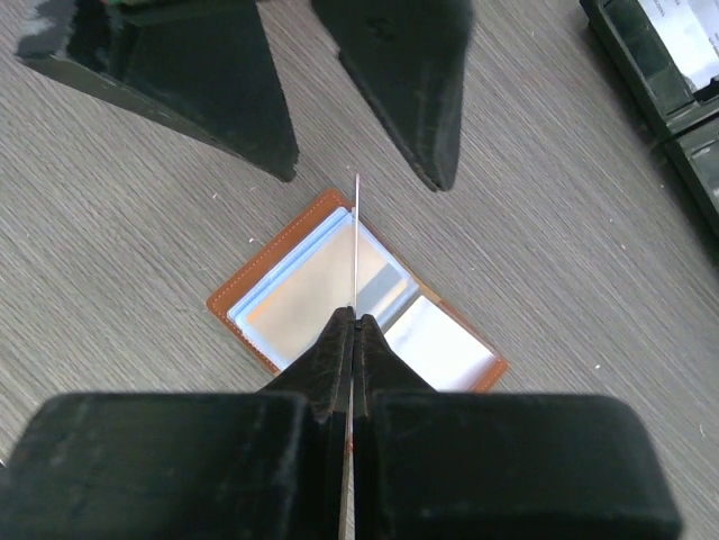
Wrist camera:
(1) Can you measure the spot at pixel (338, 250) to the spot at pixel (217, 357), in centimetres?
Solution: ~9.3 cm
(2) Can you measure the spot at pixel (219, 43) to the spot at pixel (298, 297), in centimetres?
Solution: ~15.8 cm
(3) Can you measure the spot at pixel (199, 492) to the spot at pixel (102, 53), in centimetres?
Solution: ~10.3 cm
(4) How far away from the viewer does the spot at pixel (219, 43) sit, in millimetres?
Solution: ~120 mm
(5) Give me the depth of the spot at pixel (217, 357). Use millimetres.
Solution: ~252 mm
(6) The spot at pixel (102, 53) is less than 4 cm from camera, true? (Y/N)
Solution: N
